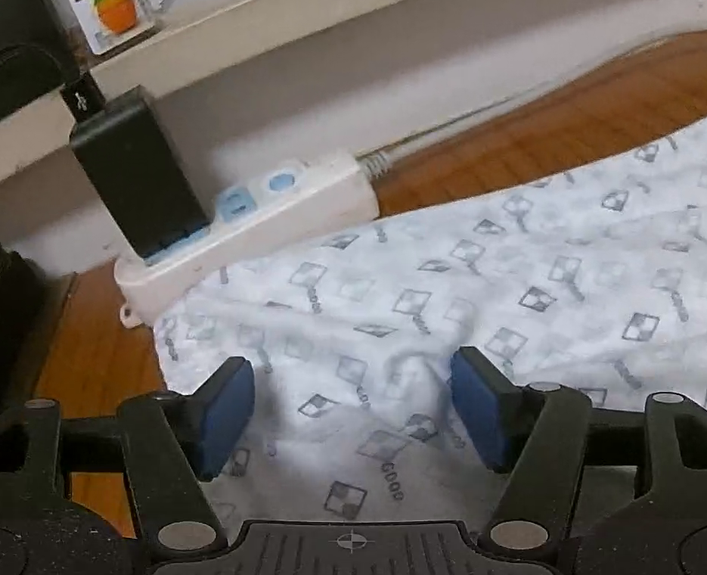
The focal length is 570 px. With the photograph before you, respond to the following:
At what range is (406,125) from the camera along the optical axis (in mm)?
317

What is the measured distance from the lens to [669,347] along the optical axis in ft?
0.474

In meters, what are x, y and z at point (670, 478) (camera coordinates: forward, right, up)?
(0.068, 0.044, -0.028)

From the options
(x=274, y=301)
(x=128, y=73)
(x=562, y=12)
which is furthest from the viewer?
(x=562, y=12)

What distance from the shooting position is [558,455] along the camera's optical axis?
8.1cm

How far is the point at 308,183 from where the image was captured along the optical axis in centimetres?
25.0

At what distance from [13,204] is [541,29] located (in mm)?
330

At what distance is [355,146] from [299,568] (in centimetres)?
28.5

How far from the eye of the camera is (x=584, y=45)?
308mm

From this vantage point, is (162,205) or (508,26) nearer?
(162,205)

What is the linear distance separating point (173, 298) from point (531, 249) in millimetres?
151

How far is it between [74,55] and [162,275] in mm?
113

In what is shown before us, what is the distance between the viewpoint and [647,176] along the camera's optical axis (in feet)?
0.664

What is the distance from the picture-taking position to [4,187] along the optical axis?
11.09 inches

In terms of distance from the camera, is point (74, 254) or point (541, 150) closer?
point (541, 150)

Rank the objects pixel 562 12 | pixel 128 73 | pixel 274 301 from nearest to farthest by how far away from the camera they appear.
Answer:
pixel 274 301 < pixel 128 73 < pixel 562 12

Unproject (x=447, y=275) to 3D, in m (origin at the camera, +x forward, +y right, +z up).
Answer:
(0.177, 0.029, 0.003)

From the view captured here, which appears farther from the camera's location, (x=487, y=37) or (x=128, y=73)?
(x=487, y=37)

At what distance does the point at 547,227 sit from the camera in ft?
0.652

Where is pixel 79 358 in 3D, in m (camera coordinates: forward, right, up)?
(0.255, -0.133, -0.037)

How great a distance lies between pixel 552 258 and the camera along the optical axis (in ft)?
0.576

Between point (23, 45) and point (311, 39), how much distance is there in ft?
0.493

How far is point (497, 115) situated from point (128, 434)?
27.2cm
